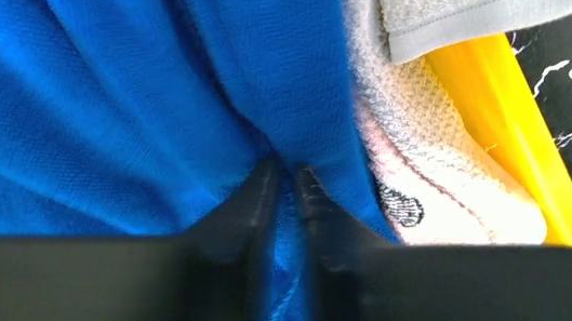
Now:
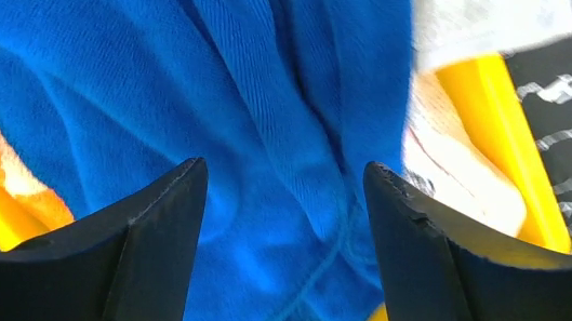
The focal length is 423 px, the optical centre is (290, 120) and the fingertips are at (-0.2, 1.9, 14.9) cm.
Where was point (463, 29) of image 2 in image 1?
[446, 1]
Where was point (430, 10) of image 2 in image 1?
out of view
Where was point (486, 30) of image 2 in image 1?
[478, 2]
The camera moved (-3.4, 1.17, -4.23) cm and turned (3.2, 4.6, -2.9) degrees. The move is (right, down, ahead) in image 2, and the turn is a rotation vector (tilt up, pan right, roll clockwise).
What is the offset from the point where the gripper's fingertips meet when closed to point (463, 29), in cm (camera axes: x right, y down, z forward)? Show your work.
Match in image 1: (446, 1)
Lens distortion: small
Without the rotation = (446, 1) rotated by (-3.2, -4.6, 2.9) degrees = (412, 36)
Shift in x = 412 - 463 = -51 px
Pixels from centre = 412 - 290 = 122 px
Depth = (focal length · move right - pixels from centre · move ahead) / shift = (423 · (-3.4) - 122 · (-4.23)) / (-51) = (-1438.2 - (-516.06)) / (-51) = -922.14 / (-51) = 18.1 cm
Right of the camera = (x - centre x) · depth / focal length = (463 - 290) · 18.1 / 423 = 7.4 cm
Down from the camera = (y - centre y) · depth / focal length = (29 - 120) · 18.1 / 423 = -3.9 cm
From the fingertips = (right, down, depth) - fingertips = (7.4, -3.9, 18.1) - (-0.2, 1.9, 14.9) = (7.6, -5.8, 3.2) cm
Between the fingers? no
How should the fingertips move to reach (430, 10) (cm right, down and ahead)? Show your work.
Match in image 1: out of view, so can't triangulate
Depth by eye ≈ 17.9 cm
Right of the camera = (x - centre x) · depth / focal length = (430 - 290) · 17.9 / 423 = 5.9 cm
Down from the camera = (y - centre y) · depth / focal length = (10 - 120) · 17.9 / 423 = -4.7 cm
From the fingertips = (right, down, depth) - fingertips = (5.9, -4.7, 17.9) - (-0.2, 1.9, 14.9) = (6.1, -6.6, 3.0) cm
Between the fingers? no
